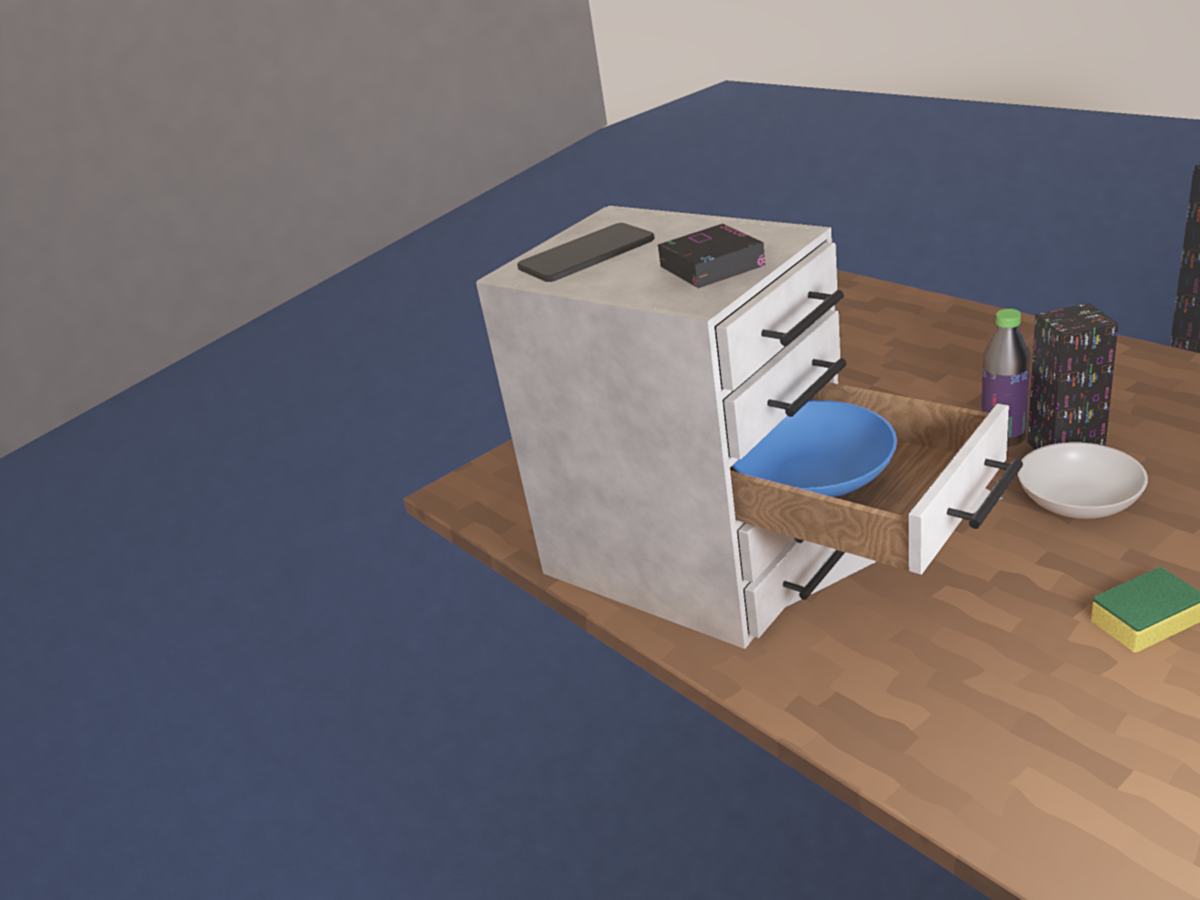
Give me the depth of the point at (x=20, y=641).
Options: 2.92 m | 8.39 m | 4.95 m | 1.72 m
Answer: 2.92 m
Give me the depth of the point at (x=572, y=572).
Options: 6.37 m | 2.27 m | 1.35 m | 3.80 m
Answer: 1.35 m
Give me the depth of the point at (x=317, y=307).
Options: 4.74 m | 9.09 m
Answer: 4.74 m
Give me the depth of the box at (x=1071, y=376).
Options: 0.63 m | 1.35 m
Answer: 1.35 m
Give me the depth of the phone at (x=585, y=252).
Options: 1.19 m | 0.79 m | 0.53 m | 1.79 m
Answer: 1.19 m
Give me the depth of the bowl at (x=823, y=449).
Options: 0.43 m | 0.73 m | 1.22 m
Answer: 1.22 m
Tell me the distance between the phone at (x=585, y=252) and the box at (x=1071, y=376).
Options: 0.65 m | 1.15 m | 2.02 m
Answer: 0.65 m
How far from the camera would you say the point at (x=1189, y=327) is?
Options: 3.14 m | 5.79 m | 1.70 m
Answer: 3.14 m
